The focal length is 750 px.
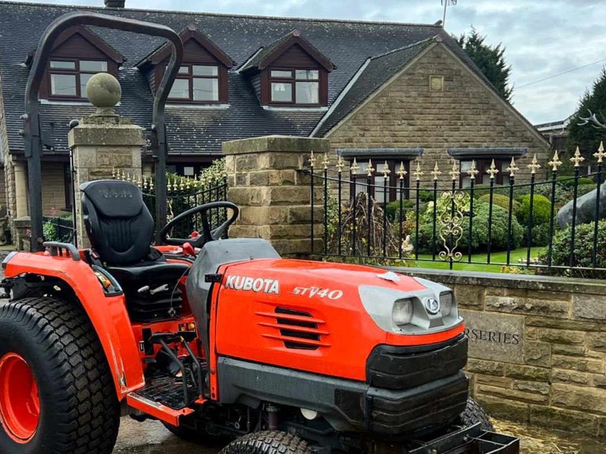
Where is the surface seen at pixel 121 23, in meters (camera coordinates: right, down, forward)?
(-0.99, -1.10, 4.17)

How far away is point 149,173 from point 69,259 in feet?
48.4

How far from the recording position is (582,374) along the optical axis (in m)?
5.17

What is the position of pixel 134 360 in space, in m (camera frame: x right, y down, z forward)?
(-0.85, 0.68, 3.73)

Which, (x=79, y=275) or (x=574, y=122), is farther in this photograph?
(x=574, y=122)

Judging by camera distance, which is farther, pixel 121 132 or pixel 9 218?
pixel 9 218

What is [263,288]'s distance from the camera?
3.21 m

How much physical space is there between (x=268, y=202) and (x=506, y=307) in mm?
2094

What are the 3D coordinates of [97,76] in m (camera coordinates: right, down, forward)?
(-2.43, -1.76, 8.95)

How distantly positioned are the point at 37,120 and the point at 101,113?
14.6ft

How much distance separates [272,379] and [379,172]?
146 inches

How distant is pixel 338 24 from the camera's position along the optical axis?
87.3ft

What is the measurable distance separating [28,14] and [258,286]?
22.7 m

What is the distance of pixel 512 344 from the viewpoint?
543 centimetres

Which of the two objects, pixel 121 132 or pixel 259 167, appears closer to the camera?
pixel 259 167

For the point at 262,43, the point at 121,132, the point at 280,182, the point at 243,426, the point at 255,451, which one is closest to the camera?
the point at 255,451

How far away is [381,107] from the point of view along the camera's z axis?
2017 centimetres

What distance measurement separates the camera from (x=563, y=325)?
524 centimetres

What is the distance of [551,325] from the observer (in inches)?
208

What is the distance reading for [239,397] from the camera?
10.8 ft

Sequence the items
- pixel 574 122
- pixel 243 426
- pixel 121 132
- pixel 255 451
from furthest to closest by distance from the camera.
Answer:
pixel 574 122, pixel 121 132, pixel 243 426, pixel 255 451

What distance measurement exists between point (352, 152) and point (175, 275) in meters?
15.4

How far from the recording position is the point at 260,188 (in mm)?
6396
